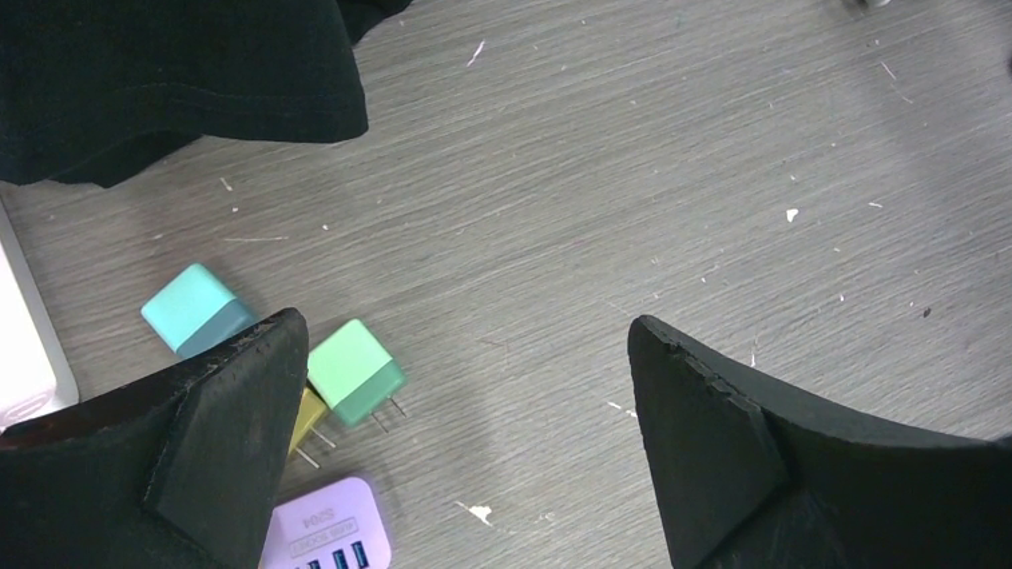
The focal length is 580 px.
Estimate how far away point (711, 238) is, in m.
0.377
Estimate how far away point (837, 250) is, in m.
0.384
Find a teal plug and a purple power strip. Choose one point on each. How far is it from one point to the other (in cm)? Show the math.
Teal plug: at (356, 375), depth ~ 30.6 cm
Purple power strip: at (324, 532), depth ~ 28.1 cm
Gap across the image ~ 7.2 cm
Depth gap = 30.6 - 28.1 = 2.5 cm
Straight-line distance = sqrt(gap across the image**2 + depth gap**2) = sqrt(7.2**2 + 2.5**2) = 7.6 cm
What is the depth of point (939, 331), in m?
0.375
